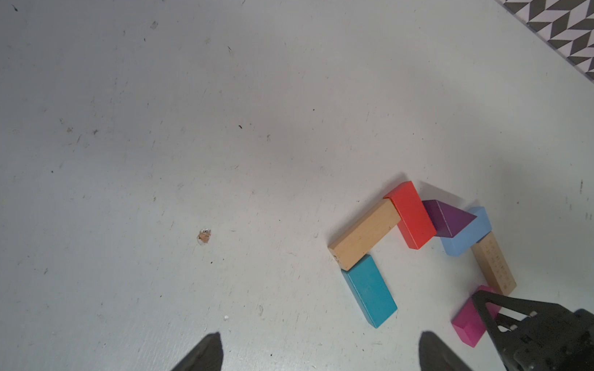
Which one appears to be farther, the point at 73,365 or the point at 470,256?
the point at 470,256

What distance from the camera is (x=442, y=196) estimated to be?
0.922ft

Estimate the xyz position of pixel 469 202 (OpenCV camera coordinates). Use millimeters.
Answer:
(210, 19, 293)

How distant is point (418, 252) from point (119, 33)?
1.098 feet

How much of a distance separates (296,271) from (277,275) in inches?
0.71

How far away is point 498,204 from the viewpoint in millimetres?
307

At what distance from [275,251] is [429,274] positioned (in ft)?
0.58

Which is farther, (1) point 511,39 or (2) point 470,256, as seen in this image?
(1) point 511,39

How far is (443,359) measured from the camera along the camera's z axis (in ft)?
0.23

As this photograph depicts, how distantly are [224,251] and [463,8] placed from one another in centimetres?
40.1

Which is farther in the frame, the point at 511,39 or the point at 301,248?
the point at 511,39

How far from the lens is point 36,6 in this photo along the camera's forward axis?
0.19m

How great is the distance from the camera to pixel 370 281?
0.23 m

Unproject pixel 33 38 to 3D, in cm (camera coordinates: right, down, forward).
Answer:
(-18.9, -9.9, 18.3)

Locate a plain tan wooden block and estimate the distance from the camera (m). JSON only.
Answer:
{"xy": [364, 234], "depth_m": 0.230}

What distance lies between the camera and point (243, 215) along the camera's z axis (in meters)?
0.21

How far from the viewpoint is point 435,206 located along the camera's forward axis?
0.811 feet

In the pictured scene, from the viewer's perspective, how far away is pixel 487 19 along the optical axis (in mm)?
331

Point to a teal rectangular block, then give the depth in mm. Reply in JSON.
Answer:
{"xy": [371, 292], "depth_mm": 227}

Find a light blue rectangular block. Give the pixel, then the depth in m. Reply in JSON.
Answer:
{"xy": [466, 232], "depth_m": 0.265}

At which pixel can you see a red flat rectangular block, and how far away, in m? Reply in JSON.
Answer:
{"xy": [412, 215], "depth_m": 0.246}
